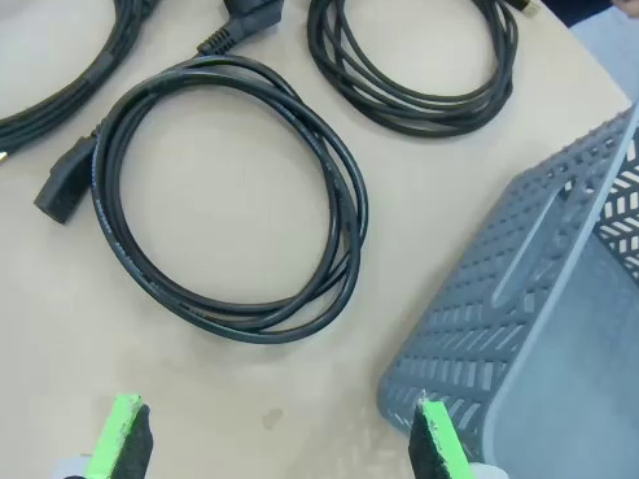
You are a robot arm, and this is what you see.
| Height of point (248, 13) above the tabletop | 26 millimeters |
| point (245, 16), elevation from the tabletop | 24 millimeters |
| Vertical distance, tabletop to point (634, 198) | 58 millimeters |
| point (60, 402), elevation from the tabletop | 0 millimeters |
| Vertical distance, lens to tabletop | 255 millimeters |
